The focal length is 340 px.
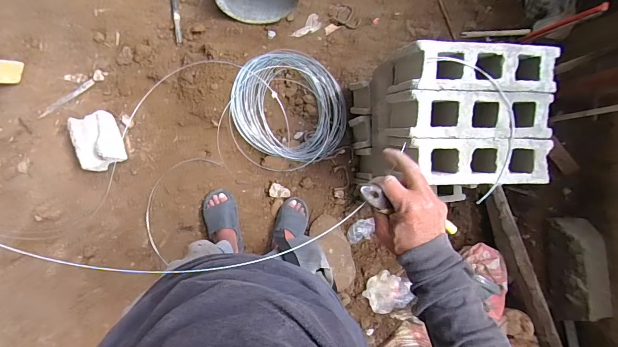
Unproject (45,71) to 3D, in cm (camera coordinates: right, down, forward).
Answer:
(-103.2, -39.9, 134.9)

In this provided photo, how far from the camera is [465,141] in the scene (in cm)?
91.7

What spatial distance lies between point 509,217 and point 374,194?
1.198 m

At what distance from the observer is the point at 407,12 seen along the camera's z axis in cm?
156.6

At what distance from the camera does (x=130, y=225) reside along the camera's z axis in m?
1.326

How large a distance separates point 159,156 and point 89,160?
23.6 cm

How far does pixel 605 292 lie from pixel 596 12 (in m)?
1.165

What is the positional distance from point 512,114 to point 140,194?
1285 millimetres

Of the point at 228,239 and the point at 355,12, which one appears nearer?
the point at 228,239

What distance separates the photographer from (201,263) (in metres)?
0.522

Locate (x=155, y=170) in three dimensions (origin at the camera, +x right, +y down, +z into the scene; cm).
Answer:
(-59.1, -1.1, 132.8)

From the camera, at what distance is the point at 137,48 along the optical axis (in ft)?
4.418

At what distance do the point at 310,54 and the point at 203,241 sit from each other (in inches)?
37.81

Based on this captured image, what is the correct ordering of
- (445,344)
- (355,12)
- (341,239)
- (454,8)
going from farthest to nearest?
(454,8)
(355,12)
(341,239)
(445,344)

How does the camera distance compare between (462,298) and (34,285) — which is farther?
(34,285)

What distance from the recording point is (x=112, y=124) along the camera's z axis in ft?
4.326

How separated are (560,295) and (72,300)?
2033 millimetres

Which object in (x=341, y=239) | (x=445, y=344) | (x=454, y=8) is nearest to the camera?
(x=445, y=344)

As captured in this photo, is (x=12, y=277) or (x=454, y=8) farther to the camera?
(x=454, y=8)

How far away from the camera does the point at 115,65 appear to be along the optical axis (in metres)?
1.367

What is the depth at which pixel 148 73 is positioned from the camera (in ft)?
4.471

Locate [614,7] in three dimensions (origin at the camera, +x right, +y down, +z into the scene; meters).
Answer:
(1.348, -0.731, 1.519)

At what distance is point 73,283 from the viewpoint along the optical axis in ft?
4.148
